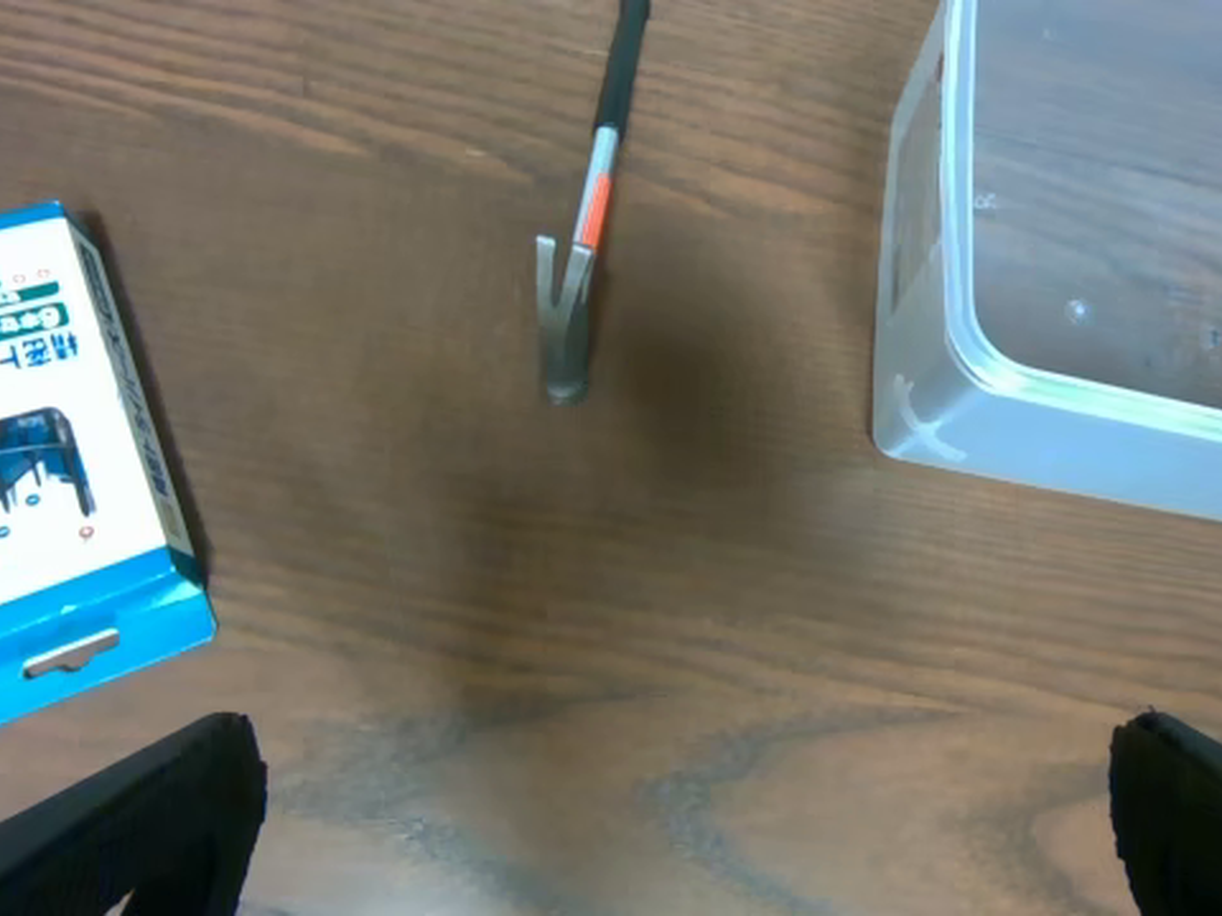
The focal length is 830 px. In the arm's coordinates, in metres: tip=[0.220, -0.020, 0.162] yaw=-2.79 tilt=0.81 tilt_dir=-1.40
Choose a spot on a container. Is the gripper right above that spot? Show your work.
Container: at (1200, 321)
Spot straight below the gripper: (609, 751)
Gap right in the picture ~ 0.239 m
Gap up in the picture ~ 0.172 m
Picture right, in the arm's axes = (cos(yaw), sin(yaw)) = (cos(-2.79), sin(-2.79)) = (-0.939, -0.344)
Picture up, in the arm's axes = (-sin(yaw), cos(yaw)) = (0.344, -0.939)
Move = gap right * picture right + gap up * picture up = 0.239 * (-0.939, -0.344) + 0.172 * (0.344, -0.939) = (-0.165, -0.244) m
Goal = tip + move = (0.220, -0.020) + (-0.165, -0.244) = (0.055, -0.264) m
Distance to move = sqrt((-0.165)**2 + (-0.244)**2) = 0.295 m
Lined up (within 0.02 m)? 0.295 >= 0.02, so no
